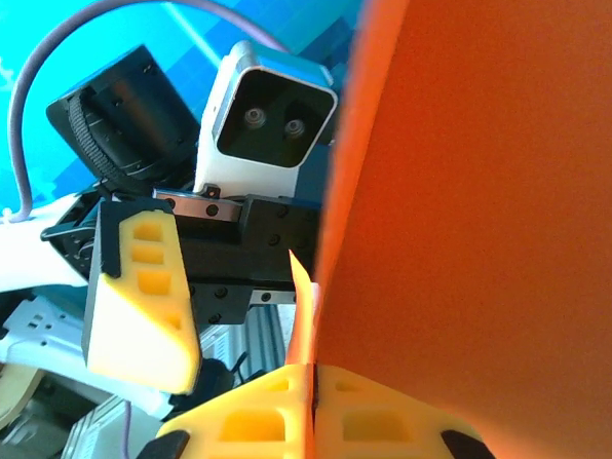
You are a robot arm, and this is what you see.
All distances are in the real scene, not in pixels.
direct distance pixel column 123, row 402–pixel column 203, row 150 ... 857 millimetres
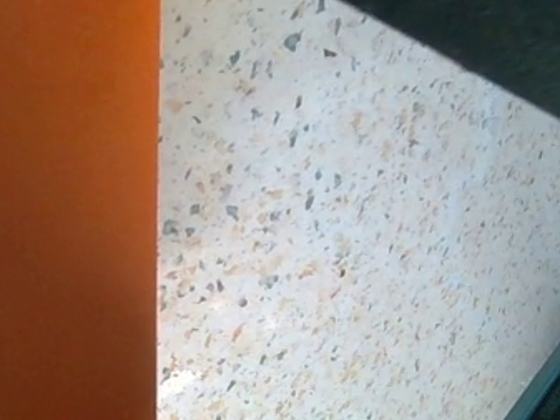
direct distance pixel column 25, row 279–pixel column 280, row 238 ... 60 millimetres
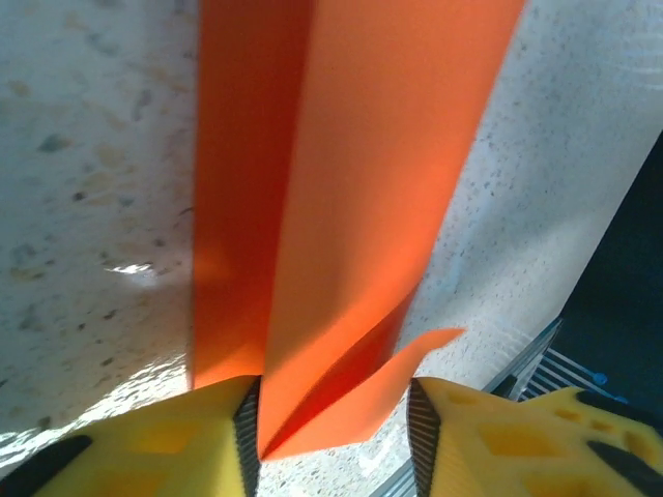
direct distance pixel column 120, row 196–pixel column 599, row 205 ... 475 millimetres
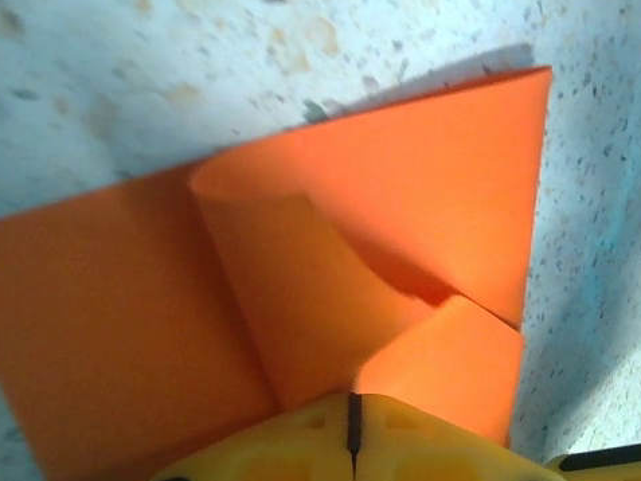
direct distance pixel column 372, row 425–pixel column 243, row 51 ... 54 millimetres
